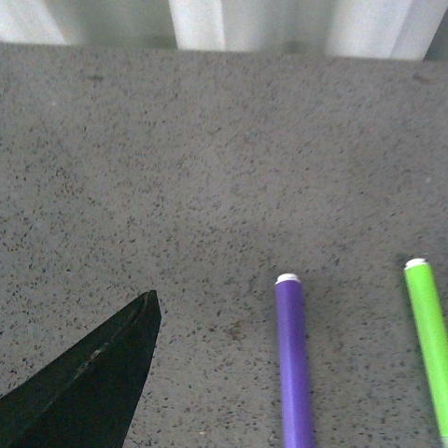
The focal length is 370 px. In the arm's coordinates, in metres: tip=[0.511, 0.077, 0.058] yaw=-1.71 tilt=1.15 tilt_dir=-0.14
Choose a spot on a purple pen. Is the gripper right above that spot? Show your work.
Purple pen: pixel (298, 431)
Where the gripper would land: (285, 396)
Offset right in the image ~ 0.006 m
Offset up in the image ~ -0.015 m
Image right, in the arm's axes = (cos(yaw), sin(yaw)) = (cos(-1.71), sin(-1.71)) = (-0.139, -0.990)
Image up, in the arm's axes = (-sin(yaw), cos(yaw)) = (0.990, -0.139)
Move = offset right * image right + offset up * image up = 0.006 * (-0.139, -0.990) + (-0.015) * (0.990, -0.139) = (-0.016, -0.004) m
Target = tip + move = (0.511, 0.077) + (-0.016, -0.004) = (0.495, 0.073) m
Length of the move = sqrt((-0.016)**2 + (-0.004)**2) = 0.016 m
Lined up (within 0.02 m)? 0.016 < 0.02, so yes
